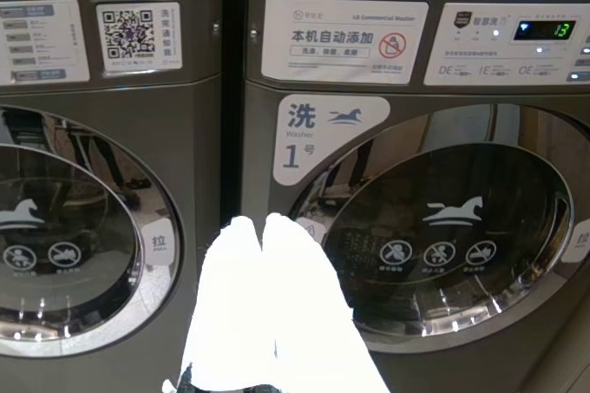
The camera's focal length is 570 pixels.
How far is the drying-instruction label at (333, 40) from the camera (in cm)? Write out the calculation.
Actual span ≈ 19.3 cm
Edge pixels: (263, 37), (419, 44)
Span in the image = sqrt((419 - 263)^2 + (44 - 37)^2) = 156 px
Depth = focal length * actual span / span in the image = 570 * 19.3 / 156 = 70.5 cm
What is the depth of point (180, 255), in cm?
98.7
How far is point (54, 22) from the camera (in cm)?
68.3
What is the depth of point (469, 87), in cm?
74.0
